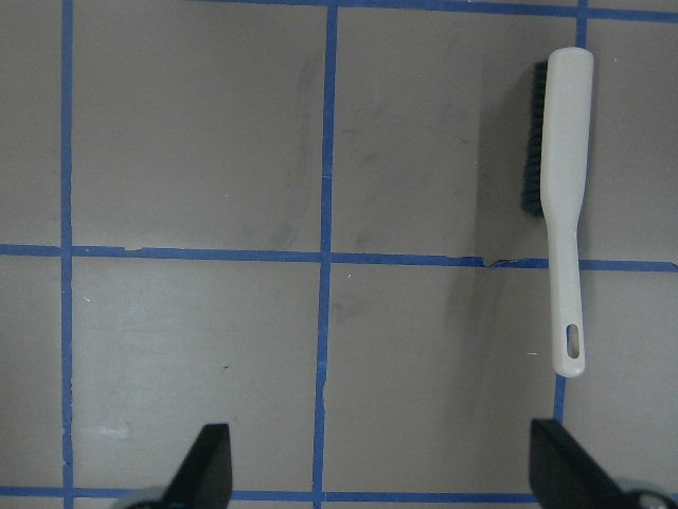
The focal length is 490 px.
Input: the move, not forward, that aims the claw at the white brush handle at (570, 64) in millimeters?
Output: 182 mm to the right, 196 mm up
